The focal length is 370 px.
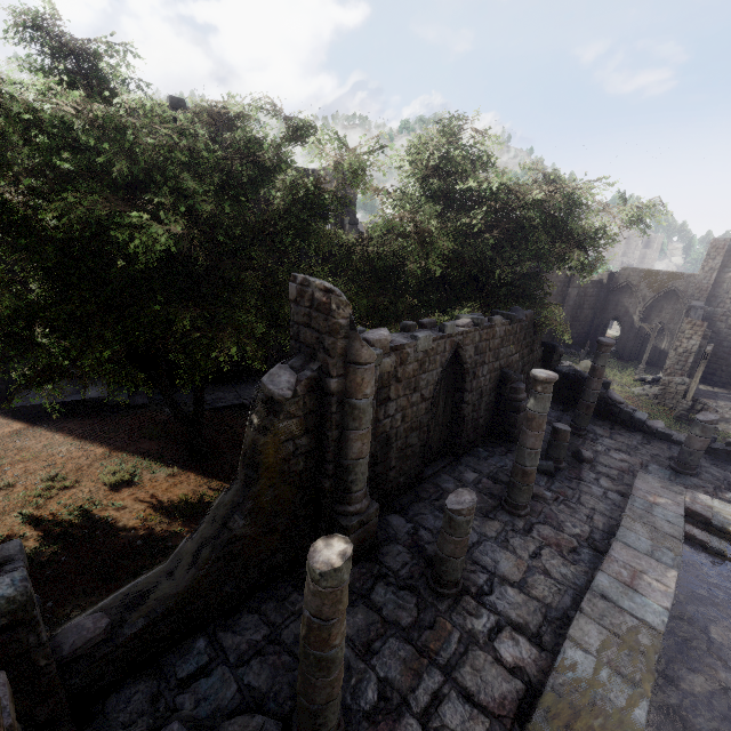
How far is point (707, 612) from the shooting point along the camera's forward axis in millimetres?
7883

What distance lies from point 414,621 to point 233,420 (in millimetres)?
11950

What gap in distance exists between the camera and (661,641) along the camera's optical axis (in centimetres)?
661

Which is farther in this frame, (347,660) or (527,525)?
(527,525)

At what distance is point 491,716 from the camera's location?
563cm

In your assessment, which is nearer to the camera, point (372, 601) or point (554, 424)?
point (372, 601)

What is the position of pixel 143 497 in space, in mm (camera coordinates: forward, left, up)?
(10828, 6581, -3908)

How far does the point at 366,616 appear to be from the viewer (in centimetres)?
693

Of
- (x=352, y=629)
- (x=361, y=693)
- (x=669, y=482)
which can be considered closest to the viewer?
(x=361, y=693)

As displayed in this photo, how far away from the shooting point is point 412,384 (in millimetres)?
9047

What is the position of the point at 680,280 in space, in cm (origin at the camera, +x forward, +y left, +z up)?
(3734, -3215, 869)

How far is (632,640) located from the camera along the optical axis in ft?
21.5

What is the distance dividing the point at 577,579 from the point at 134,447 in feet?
46.6

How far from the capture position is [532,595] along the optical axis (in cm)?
759

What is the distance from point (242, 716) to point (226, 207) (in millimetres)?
9075

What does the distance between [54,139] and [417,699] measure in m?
10.7

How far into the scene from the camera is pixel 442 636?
667cm

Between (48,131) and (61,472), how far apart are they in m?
9.97

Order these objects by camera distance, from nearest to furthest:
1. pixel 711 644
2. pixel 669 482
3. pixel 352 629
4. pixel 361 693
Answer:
pixel 361 693
pixel 352 629
pixel 711 644
pixel 669 482

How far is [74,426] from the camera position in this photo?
554 inches

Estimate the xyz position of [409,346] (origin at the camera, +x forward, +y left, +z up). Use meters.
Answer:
(8.51, -1.02, 0.44)

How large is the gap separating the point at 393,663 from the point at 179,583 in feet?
12.5

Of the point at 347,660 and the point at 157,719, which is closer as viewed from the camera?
the point at 157,719
